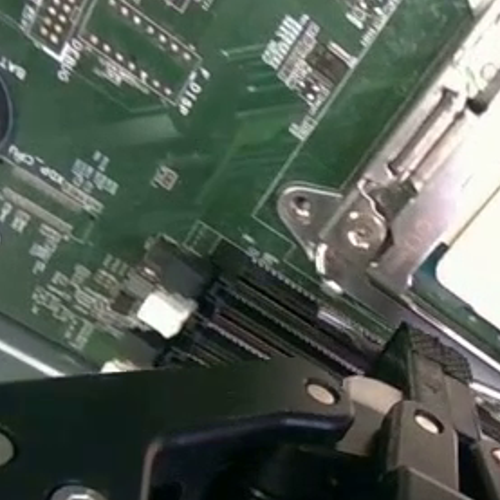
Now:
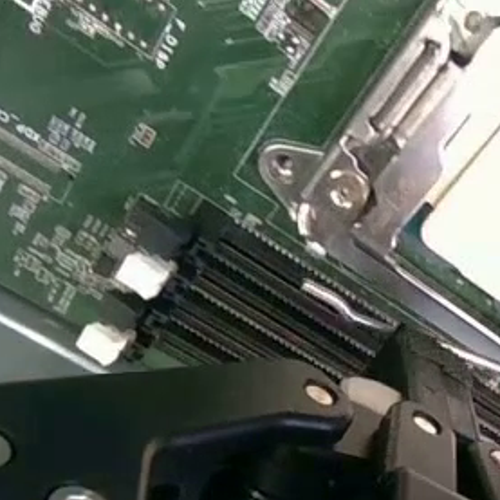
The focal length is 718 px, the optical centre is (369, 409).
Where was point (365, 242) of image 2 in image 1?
[381, 281]
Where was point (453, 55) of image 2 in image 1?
[470, 103]
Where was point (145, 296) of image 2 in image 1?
[165, 335]
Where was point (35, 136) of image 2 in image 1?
[59, 178]
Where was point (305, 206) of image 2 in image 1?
[323, 246]
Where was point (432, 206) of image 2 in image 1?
[447, 246]
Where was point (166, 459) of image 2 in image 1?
on the gripper
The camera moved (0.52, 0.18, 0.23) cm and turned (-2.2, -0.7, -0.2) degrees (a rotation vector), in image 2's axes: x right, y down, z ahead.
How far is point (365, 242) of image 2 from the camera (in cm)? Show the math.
Same point in image 1: (381, 281)
Lens distortion: small
With the camera's turn undone = (381, 281) rotated by (2.2, 0.7, 0.2) degrees = (390, 252)
Shift in x = 390 - 365 = 25 px
Pixels from centre = 390 - 369 = 21 px
Depth = (focal length * move right - pixels from centre * move ahead) / shift = (718 * 0.52 - 21 * 0.23) / 25 = (373.36 - 4.83) / 25 = 368.53 / 25 = 14.7 cm
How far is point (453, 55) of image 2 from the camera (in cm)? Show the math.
Same point in image 1: (470, 103)
Lens distortion: small
With the camera's turn undone = (470, 103) rotated by (2.2, 0.7, 0.2) degrees = (482, 70)
Shift in x = 482 - 453 = 29 px
Pixels from centre = 482 - 369 = 113 px
Depth = (focal length * move right - pixels from centre * move ahead) / shift = (718 * 0.52 - 113 * 0.23) / 29 = (373.36 - 25.99) / 29 = 347.37 / 29 = 12.0 cm
